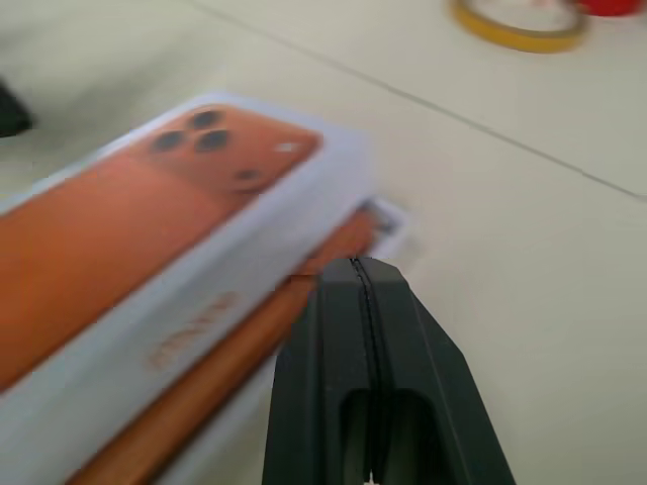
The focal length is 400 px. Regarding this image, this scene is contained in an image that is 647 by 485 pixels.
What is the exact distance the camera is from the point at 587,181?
0.711 feet

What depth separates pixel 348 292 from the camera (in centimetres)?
7.4

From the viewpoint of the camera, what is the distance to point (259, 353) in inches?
4.84

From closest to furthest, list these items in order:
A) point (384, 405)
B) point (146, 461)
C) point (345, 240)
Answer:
point (384, 405), point (146, 461), point (345, 240)

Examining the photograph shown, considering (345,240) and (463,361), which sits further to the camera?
(345,240)

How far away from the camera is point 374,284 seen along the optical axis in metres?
0.075

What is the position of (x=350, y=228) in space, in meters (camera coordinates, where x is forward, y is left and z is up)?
(0.149, -0.012, 0.005)

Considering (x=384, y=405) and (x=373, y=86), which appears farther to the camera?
(x=373, y=86)

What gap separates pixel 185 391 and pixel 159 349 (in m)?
0.014

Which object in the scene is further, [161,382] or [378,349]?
[161,382]

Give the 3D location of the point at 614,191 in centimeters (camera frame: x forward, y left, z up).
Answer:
(21.3, -16.0, 2.7)

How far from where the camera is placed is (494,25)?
0.297m

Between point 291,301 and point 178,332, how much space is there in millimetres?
35

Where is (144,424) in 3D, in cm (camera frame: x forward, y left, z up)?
(10.8, 4.8, -5.0)

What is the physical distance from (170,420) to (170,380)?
11 mm

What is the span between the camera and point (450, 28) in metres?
0.312

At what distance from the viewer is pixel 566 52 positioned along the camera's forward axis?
29.9cm

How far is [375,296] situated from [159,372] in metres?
0.072

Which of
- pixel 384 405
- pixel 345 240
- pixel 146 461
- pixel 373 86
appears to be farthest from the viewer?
pixel 373 86

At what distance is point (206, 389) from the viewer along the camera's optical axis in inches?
4.48

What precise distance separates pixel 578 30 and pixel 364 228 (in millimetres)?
302

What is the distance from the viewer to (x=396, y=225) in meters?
0.177
